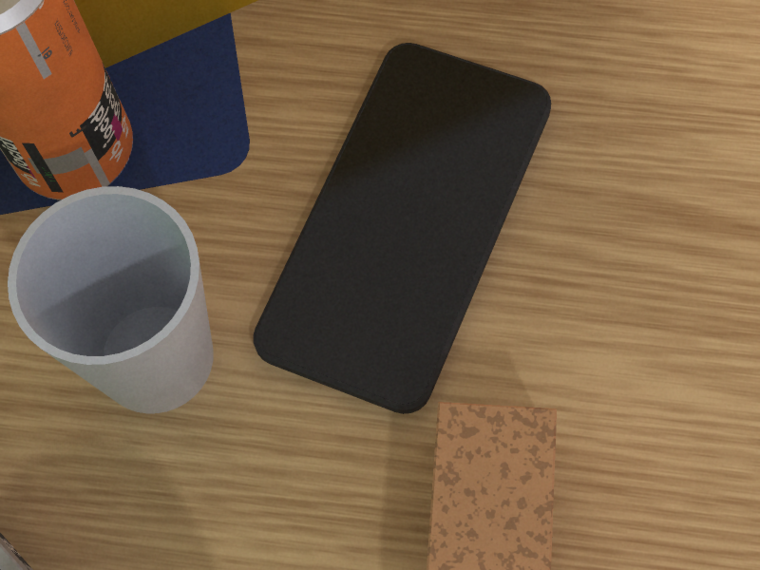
dist the surface at (x=397, y=187) to the surface at (x=210, y=295):
9.0 centimeters
range the phone at (x=403, y=228) to the cup at (x=116, y=296):
11.9 centimeters
estimated depth of the phone at (x=403, y=228):
58.8 centimeters
